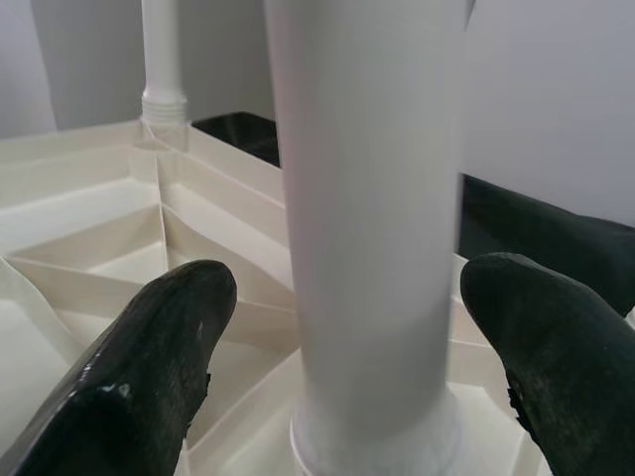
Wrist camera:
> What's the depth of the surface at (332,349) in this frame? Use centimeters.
about 8.7 cm
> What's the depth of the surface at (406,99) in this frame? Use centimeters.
about 7.0 cm
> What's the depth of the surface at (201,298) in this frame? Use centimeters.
about 8.1 cm
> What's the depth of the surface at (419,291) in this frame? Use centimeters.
about 8.4 cm
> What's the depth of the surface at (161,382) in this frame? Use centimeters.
about 6.2 cm
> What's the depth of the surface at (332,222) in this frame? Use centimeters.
about 7.9 cm
